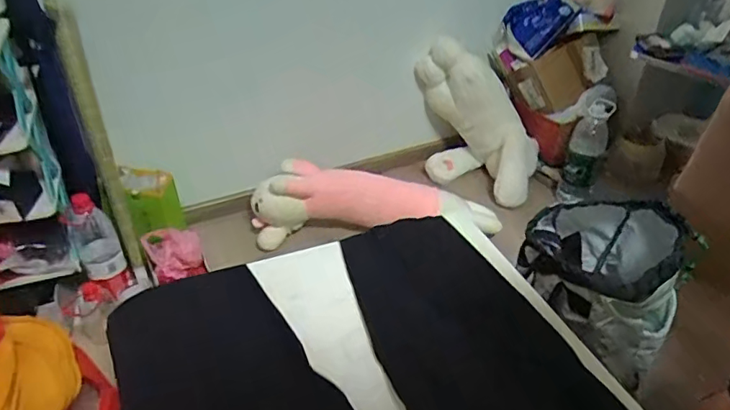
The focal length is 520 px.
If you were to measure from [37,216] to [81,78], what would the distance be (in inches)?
12.65

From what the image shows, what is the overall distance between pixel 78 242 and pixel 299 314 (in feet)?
2.366

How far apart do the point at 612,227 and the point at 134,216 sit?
1.092m

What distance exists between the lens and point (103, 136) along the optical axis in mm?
1217

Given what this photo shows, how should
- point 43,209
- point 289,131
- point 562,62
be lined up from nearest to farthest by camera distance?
1. point 43,209
2. point 289,131
3. point 562,62

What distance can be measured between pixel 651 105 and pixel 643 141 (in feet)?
0.384

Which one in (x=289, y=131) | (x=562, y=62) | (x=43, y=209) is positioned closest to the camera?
(x=43, y=209)

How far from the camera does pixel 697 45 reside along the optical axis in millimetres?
1189

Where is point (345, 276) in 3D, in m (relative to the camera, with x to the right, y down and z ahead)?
(-0.026, 0.099, 0.718)

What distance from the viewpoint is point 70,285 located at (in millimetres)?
1142

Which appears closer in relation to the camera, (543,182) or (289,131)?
(289,131)

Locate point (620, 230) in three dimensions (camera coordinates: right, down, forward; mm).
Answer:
(491, 49, 994)

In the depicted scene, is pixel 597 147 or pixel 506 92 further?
pixel 506 92

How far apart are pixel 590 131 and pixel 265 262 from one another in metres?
1.128

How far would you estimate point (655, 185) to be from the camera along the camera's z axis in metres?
1.704

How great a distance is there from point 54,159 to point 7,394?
1.921 feet

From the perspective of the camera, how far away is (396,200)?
1.491 m

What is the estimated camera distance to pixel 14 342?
2.426ft

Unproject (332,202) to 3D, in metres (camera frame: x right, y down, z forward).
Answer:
(-0.090, -0.007, 1.419)

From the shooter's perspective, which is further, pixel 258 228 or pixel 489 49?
pixel 489 49

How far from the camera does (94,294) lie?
3.839 ft

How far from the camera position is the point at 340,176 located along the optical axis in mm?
1470

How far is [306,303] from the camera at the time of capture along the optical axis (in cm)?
68.2
